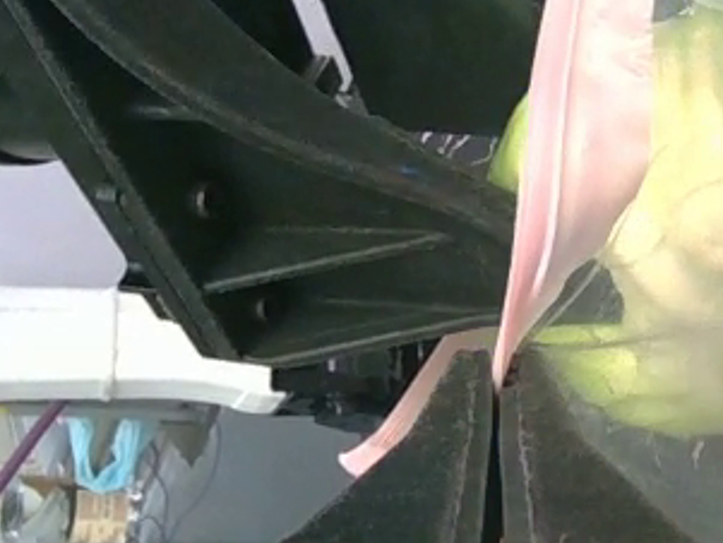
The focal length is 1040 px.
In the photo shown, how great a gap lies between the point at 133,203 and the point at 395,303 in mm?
51

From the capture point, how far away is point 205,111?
166mm

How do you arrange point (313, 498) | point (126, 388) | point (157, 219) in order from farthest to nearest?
point (313, 498) > point (126, 388) > point (157, 219)

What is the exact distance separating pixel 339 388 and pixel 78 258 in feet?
1.332

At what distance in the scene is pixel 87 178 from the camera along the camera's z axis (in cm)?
18.4

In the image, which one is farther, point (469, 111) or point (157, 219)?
point (469, 111)

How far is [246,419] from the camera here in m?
0.892

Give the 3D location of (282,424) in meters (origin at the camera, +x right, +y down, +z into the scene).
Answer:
(-0.060, 0.120, 0.845)

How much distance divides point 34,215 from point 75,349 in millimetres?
355

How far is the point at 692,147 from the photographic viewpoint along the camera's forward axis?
15.1 cm

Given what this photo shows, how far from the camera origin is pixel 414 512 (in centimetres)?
8.7

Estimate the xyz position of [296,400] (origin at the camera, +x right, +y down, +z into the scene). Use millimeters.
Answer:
(-32, 67, 561)

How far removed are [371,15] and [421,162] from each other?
0.070 m

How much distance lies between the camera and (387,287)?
198 millimetres

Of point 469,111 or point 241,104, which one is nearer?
point 241,104

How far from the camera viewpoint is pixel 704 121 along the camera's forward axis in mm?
152

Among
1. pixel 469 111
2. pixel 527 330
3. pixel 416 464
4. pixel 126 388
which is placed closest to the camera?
pixel 416 464

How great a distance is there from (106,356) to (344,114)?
38.2 cm

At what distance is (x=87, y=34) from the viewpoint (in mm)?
160

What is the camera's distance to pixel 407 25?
228 mm

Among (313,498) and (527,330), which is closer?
(527,330)

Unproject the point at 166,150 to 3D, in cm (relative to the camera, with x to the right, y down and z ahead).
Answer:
(-3.2, -2.1, 18.3)

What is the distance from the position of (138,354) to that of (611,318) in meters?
0.415
